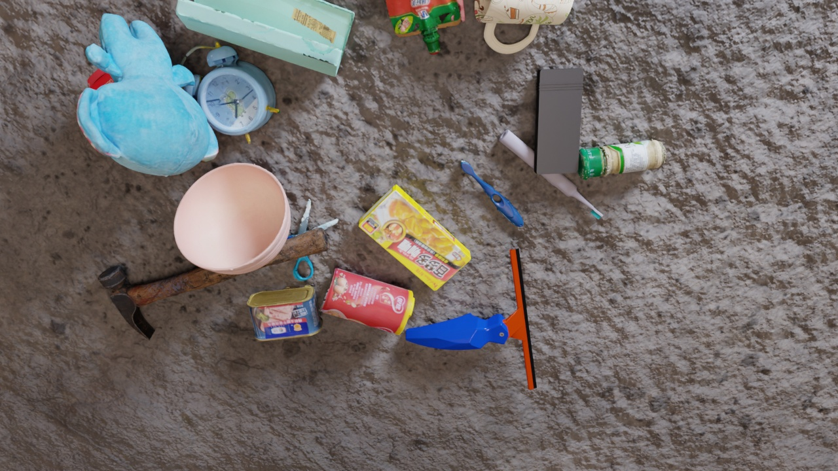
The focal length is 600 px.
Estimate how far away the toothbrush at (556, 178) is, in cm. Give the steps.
Edges: (502, 133), (602, 217)
Real size across the view ≈ 17.7 cm
Apparent size = sqrt((602 - 502)^2 + (217 - 133)^2) = 131 px
Distance from the camera = focal length * real size / apparent size = 600 * 17.7 / 131 = 81.1 cm
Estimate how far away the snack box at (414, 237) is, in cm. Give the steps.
Edges: (374, 203), (454, 274)
Real size across the view ≈ 15.1 cm
Apparent size = sqrt((454 - 374)^2 + (274 - 203)^2) = 107 px
Distance from the camera = focal length * real size / apparent size = 600 * 15.1 / 107 = 84.7 cm
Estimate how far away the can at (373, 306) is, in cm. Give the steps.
Edges: (328, 289), (411, 314)
Real size across the view ≈ 12.5 cm
Apparent size = sqrt((411 - 328)^2 + (314 - 289)^2) = 87 px
Distance from the camera = focal length * real size / apparent size = 600 * 12.5 / 87 = 86.2 cm
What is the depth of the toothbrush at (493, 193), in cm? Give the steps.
Edges: (460, 162), (523, 225)
Real size across the view ≈ 12.2 cm
Apparent size = sqrt((523 - 460)^2 + (225 - 162)^2) = 89 px
Distance from the camera = focal length * real size / apparent size = 600 * 12.2 / 89 = 82.2 cm
